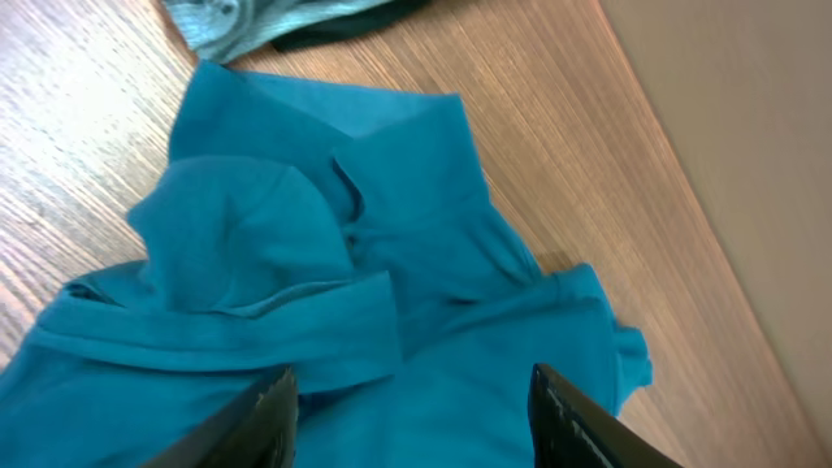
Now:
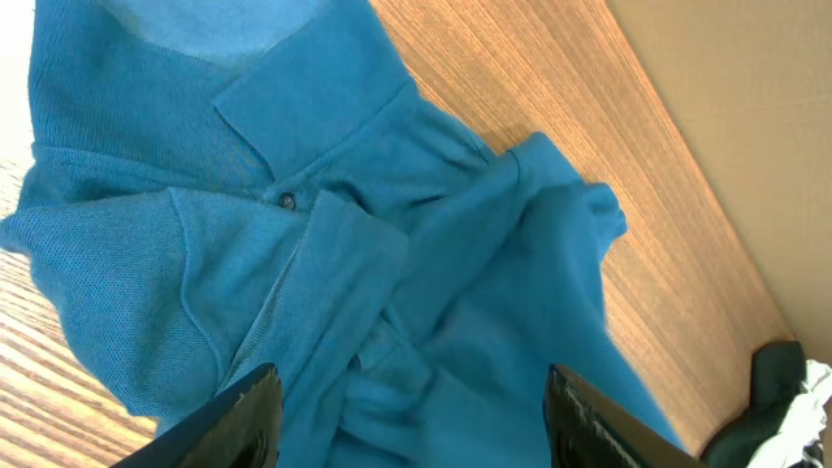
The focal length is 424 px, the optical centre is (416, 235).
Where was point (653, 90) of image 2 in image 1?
[698, 216]
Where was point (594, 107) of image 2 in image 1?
[643, 225]
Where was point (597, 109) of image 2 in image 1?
[645, 227]
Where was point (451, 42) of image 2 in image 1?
[524, 152]
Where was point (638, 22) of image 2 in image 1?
[692, 155]
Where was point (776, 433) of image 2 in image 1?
out of view
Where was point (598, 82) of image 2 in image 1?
[649, 203]
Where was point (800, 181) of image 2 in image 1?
out of view
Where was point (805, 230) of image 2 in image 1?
out of view
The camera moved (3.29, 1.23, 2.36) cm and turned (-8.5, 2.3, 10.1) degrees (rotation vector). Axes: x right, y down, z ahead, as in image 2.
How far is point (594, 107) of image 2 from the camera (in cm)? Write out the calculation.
In image 1: (643, 225)
Lens distortion: small
With the camera's turn undone = (643, 225) rotated by (8.5, -2.3, -10.1) degrees = (615, 124)
Parallax in x = 615 - 594 = 21 px
Pixels from centre = 615 - 416 = 199 px
Depth = (focal length · move right - pixels from centre · move ahead) / parallax = (424 · 3.29 - 199 · 2.36) / 21 = (1394.96 - 469.64) / 21 = 925.32 / 21 = 44.1 cm
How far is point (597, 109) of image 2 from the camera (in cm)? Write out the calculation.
In image 1: (645, 227)
Lens distortion: small
With the camera's turn undone = (645, 227) rotated by (8.5, -2.3, -10.1) degrees = (618, 126)
Parallax in x = 618 - 597 = 21 px
Pixels from centre = 618 - 416 = 202 px
Depth = (focal length · move right - pixels from centre · move ahead) / parallax = (424 · 3.29 - 202 · 2.36) / 21 = (1394.96 - 476.72) / 21 = 918.24 / 21 = 43.7 cm
